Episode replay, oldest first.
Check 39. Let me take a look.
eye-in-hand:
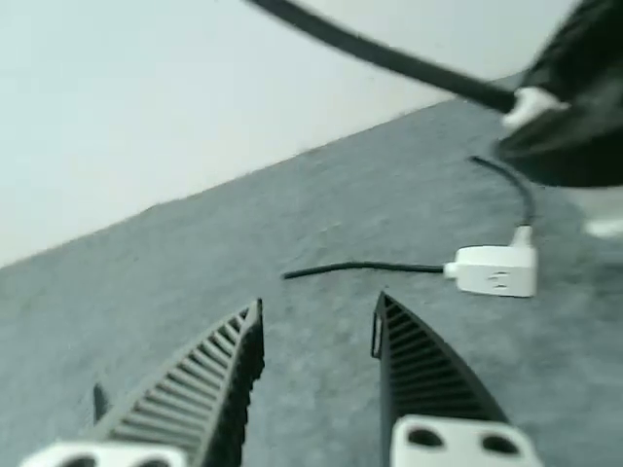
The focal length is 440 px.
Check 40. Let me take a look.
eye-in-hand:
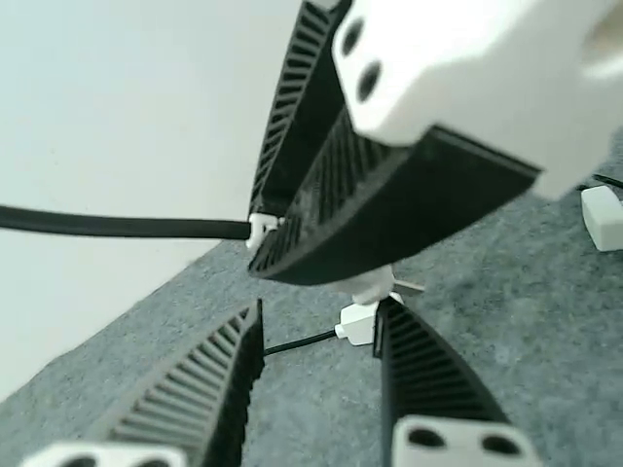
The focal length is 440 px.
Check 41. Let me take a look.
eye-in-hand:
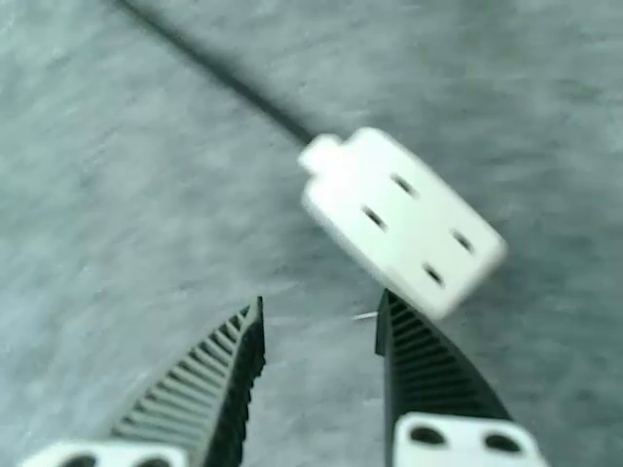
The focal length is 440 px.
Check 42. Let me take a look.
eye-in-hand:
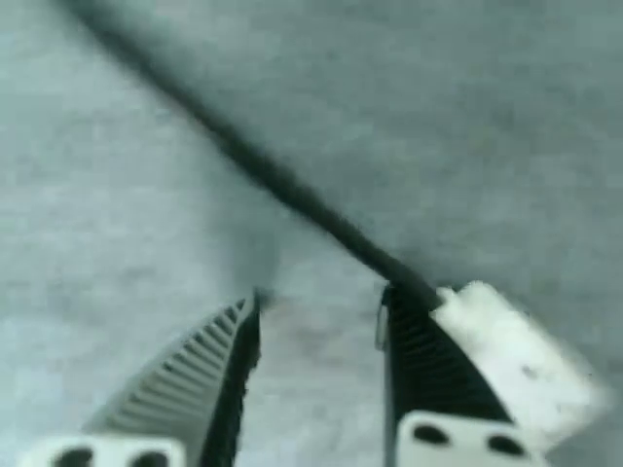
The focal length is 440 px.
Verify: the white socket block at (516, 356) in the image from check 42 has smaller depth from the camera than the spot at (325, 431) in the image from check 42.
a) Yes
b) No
a
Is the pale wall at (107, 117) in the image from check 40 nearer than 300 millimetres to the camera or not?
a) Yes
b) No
b
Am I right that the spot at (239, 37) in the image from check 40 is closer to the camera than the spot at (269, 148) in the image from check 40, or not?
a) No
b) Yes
a
